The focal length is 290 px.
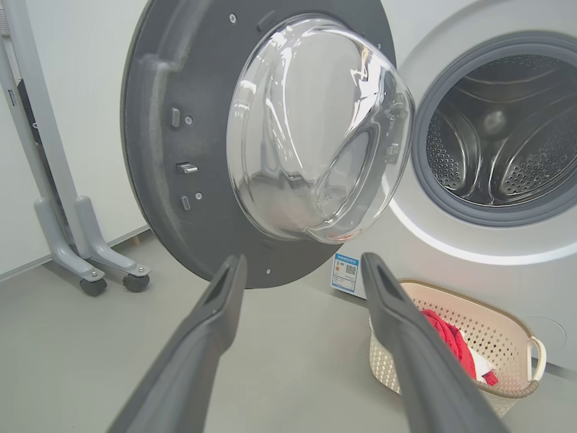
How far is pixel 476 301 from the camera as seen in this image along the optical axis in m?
0.588

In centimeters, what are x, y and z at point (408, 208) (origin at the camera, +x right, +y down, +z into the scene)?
(25.4, -1.5, 61.5)

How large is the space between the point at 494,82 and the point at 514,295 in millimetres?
420

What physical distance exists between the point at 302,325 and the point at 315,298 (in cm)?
9.6

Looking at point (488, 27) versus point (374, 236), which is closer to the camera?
point (488, 27)

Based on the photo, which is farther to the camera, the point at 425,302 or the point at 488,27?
the point at 425,302

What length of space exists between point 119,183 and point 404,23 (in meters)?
0.810

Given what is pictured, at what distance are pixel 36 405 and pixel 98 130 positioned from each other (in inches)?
25.01

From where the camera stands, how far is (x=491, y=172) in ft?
1.758

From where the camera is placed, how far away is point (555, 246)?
513 millimetres

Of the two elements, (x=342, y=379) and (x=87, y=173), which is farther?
(x=87, y=173)

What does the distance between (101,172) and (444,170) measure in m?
0.853

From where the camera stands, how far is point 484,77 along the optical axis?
48.2cm

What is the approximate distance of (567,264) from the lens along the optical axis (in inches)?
20.14

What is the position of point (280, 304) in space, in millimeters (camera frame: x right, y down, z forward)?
(-18, 209, 691)

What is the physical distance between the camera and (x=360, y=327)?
2.155 feet

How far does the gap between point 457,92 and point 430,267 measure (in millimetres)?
350

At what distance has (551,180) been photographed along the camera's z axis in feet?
1.617

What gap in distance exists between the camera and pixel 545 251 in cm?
52.3

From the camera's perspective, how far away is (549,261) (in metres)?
0.524

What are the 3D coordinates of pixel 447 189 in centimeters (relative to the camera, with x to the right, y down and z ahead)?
(31.7, -5.4, 57.6)
